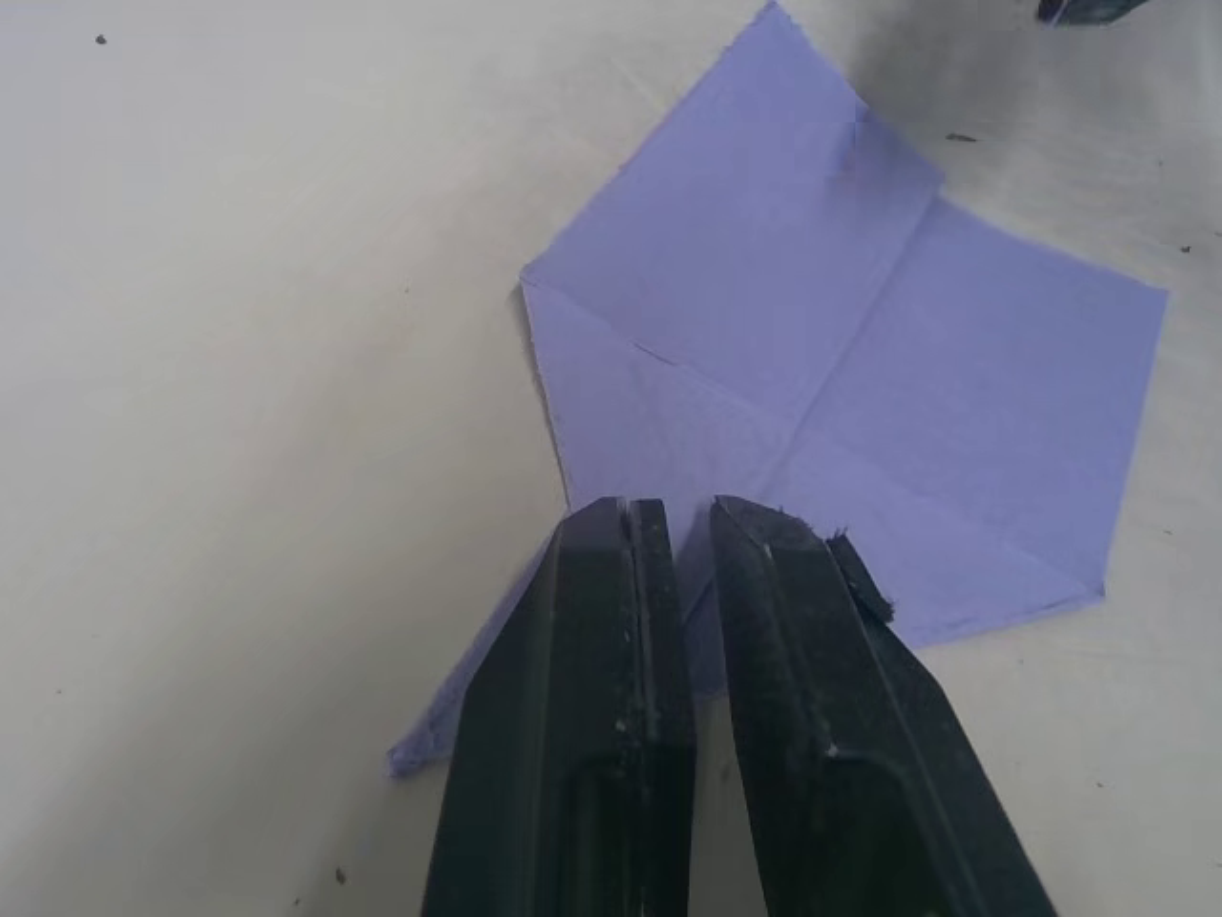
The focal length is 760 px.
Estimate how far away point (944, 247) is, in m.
0.137
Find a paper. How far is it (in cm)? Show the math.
Pixel: (770, 323)
Edges: (602, 192), (1059, 609)
Apparent size = sqrt((1059 - 602)^2 + (609 - 192)^2) = 619 px
Actual size: about 9.8 cm
Depth = focal length * actual size / apparent size = 760 * 9.8 / 619 = 12.0 cm
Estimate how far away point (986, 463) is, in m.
0.117
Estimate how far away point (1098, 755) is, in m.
0.098
